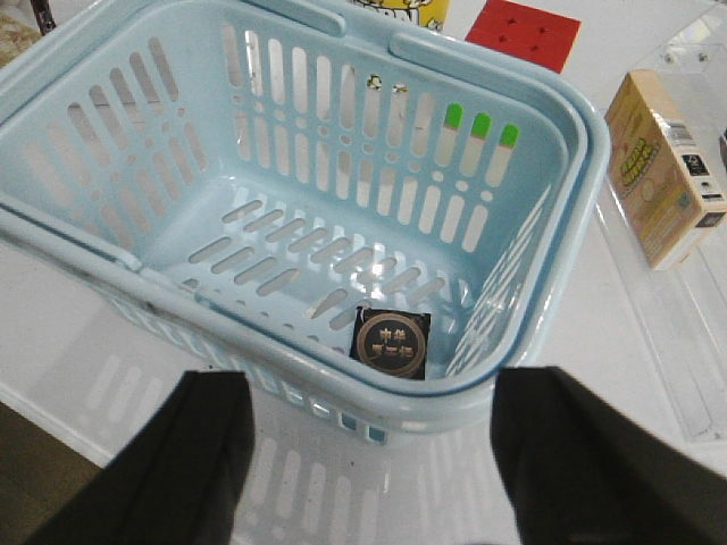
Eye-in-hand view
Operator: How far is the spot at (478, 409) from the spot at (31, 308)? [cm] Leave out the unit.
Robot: 37.1
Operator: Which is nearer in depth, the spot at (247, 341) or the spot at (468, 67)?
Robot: spot at (247, 341)
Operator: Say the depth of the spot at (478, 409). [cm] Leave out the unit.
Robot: 22.0
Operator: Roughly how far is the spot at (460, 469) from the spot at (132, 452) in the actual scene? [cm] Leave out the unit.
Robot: 33.5
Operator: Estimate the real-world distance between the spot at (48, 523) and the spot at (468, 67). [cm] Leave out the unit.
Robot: 31.8
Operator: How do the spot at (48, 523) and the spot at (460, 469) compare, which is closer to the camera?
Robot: spot at (48, 523)
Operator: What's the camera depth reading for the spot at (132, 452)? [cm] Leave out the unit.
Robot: 8.7
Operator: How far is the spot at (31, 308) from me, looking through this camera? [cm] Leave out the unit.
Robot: 43.6
